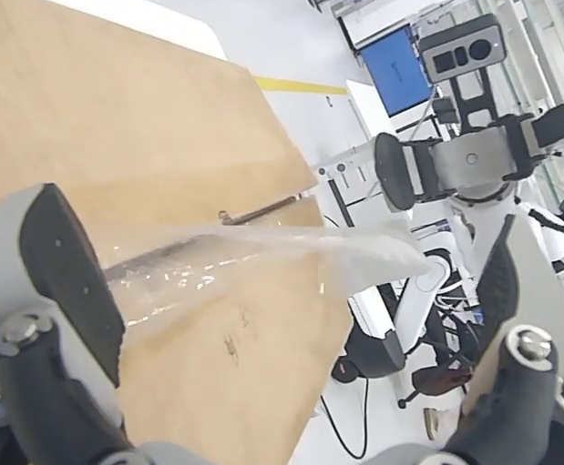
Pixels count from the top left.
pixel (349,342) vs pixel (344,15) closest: Pixel (349,342)
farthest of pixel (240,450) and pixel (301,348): Pixel (301,348)
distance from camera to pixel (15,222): 8.5 cm
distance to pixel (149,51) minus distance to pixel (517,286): 14.4 cm
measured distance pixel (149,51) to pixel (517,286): 22.3 cm
